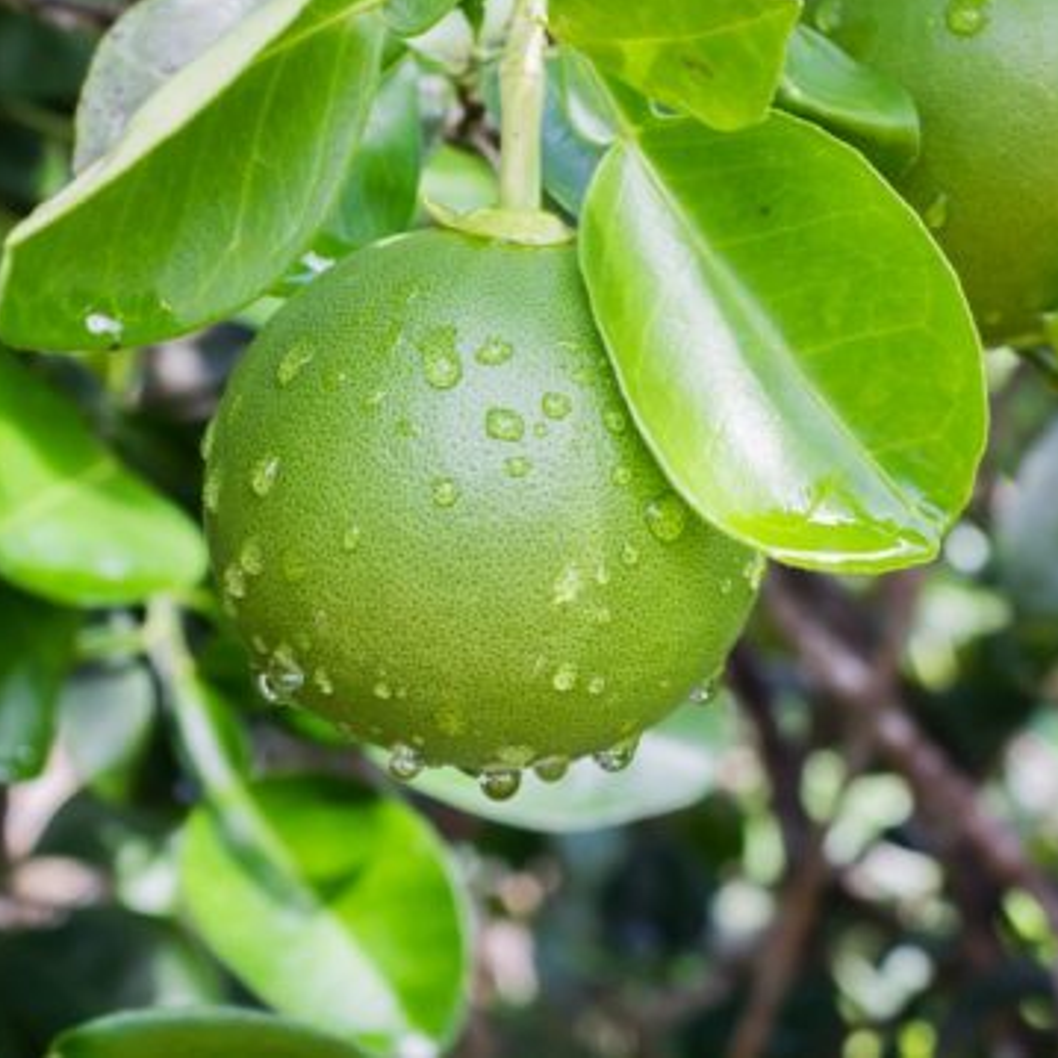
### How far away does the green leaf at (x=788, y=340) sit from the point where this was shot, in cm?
Around 65.9 cm.

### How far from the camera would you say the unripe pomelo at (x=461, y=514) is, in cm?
Around 63.6 cm.

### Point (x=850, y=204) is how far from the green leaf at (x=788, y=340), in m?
Around 0.030 m.

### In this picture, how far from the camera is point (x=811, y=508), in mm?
Around 635 mm.

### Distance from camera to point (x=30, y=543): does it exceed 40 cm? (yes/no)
Yes.

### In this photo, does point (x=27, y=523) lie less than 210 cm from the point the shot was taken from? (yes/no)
Yes.

